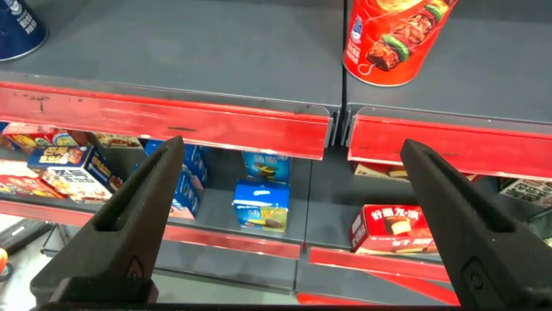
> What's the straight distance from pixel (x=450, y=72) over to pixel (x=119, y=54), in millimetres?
303 millimetres
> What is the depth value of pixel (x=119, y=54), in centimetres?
27.0 centimetres
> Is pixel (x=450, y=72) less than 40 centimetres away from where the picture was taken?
yes
